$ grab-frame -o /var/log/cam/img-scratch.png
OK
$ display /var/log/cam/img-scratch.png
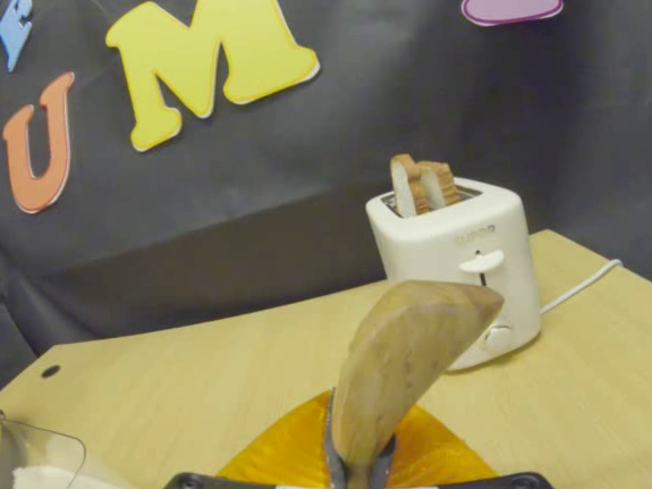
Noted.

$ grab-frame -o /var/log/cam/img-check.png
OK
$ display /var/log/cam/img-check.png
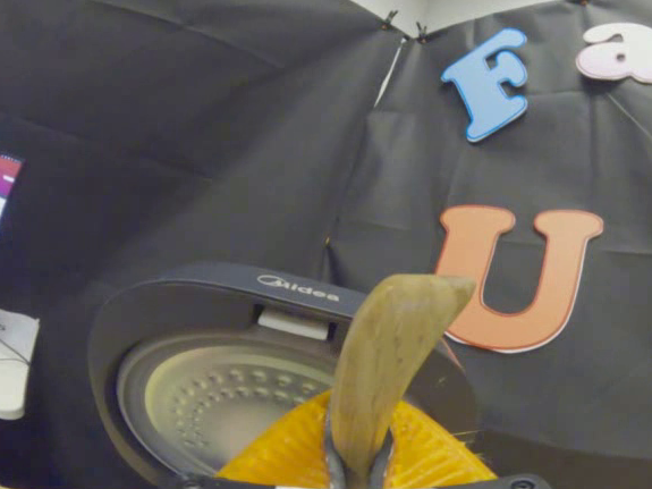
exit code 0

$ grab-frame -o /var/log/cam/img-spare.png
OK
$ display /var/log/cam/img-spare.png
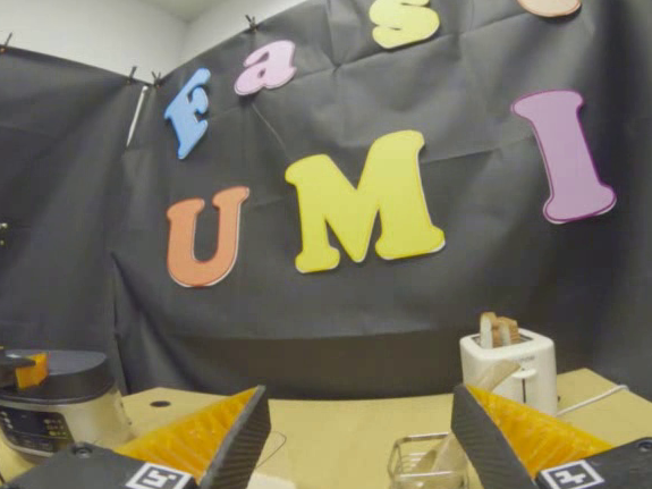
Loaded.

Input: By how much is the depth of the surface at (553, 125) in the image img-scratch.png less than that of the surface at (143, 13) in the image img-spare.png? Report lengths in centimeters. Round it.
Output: 153 centimetres
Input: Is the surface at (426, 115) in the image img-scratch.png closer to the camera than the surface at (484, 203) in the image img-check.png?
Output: Yes
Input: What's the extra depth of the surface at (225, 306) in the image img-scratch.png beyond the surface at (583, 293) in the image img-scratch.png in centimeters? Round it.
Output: 30 centimetres
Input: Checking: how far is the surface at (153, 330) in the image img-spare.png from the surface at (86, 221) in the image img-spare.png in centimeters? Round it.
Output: 49 centimetres
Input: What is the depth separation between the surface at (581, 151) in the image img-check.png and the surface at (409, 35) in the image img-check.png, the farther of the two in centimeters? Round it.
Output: 45 centimetres
